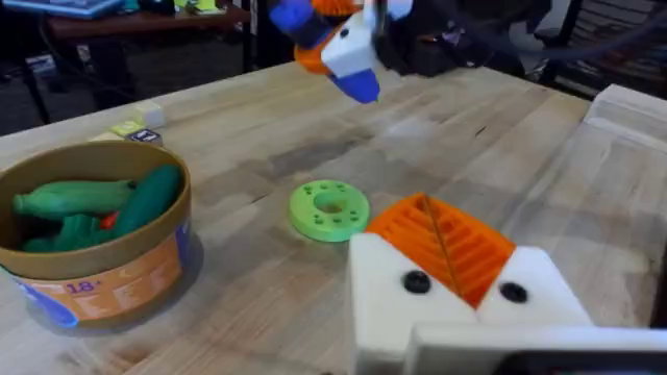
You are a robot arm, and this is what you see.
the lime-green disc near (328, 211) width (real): 3 inches
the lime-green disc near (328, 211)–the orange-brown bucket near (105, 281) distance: 9 inches
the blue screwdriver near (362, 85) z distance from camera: 15 inches
